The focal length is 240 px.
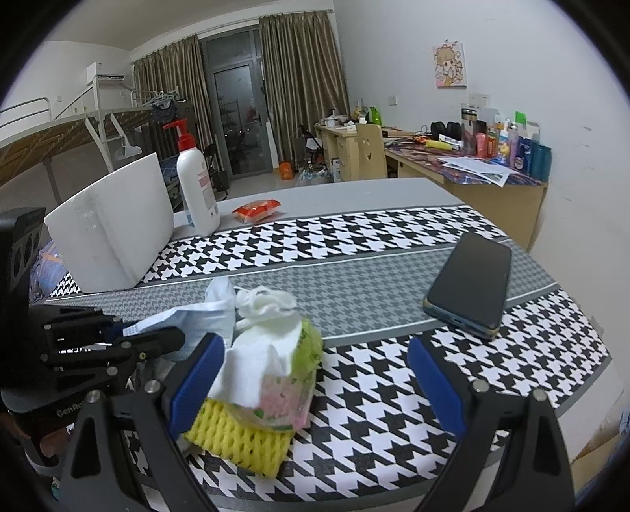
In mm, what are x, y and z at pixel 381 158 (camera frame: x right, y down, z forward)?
(282, -466, 923)

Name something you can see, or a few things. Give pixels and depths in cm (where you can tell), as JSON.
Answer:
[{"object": "green-and-pink tissue pack", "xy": [291, 385], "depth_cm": 12.1}, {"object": "yellow foam net", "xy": [236, 433]}, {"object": "phone", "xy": [469, 283], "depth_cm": 20.0}]

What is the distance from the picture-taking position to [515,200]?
60.0 cm

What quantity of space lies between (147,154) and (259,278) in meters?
4.30

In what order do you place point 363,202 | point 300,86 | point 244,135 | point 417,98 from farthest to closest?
point 244,135, point 300,86, point 417,98, point 363,202

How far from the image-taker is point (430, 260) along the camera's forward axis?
257 millimetres

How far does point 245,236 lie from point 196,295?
13.2 cm

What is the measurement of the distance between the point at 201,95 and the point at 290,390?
4103 mm

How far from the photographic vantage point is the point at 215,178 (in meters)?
3.03

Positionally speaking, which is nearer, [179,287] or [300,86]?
[179,287]

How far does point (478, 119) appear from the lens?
767mm

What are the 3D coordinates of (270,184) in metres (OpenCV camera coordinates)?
(-0.618, -1.148, 3.153)

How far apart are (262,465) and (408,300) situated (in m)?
0.18

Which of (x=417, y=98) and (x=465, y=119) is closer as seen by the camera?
(x=465, y=119)

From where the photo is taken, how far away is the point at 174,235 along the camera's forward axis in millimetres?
399

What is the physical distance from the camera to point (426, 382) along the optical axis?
88 millimetres

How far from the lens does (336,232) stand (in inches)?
12.94

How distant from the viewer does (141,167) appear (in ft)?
0.93
